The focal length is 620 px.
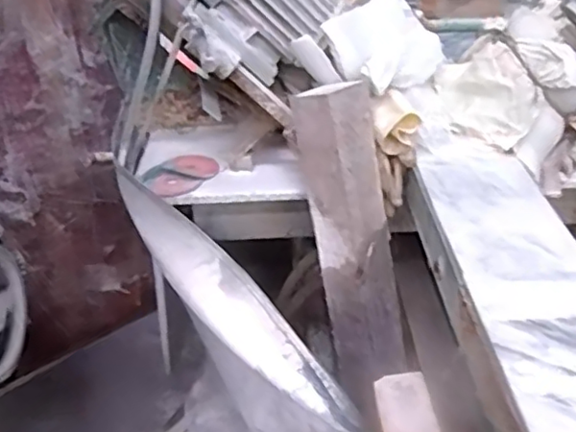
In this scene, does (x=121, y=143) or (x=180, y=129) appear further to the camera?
(x=180, y=129)

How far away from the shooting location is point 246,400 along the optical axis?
3.185ft

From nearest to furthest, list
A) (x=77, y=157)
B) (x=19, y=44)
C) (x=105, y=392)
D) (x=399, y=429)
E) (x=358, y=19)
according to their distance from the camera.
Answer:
1. (x=399, y=429)
2. (x=358, y=19)
3. (x=19, y=44)
4. (x=77, y=157)
5. (x=105, y=392)

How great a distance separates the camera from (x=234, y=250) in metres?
1.836

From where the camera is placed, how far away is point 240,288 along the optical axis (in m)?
0.829

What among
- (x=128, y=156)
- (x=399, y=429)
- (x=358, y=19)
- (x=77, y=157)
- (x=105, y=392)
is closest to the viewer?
(x=399, y=429)

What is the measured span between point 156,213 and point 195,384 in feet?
2.346

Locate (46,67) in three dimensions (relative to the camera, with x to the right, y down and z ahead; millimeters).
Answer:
(-466, -286, 1200)

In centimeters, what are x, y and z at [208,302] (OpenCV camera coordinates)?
(-10.8, 11.8, 84.5)

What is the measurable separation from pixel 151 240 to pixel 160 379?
76.5 centimetres

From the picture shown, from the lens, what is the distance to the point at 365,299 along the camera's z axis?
911mm

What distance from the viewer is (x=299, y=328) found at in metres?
1.418

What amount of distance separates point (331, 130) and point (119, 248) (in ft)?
2.860

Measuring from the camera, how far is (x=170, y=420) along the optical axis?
57.38 inches

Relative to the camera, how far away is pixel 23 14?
111.1cm

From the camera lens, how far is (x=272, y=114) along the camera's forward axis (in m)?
0.919

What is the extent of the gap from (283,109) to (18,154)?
63.1 cm

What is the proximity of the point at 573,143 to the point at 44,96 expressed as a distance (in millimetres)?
971

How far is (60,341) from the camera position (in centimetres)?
158.6

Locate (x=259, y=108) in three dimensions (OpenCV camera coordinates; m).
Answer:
(-0.043, -0.166, 0.951)

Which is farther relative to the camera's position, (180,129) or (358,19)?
(180,129)

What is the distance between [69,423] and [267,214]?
0.827 m

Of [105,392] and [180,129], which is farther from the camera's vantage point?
[105,392]
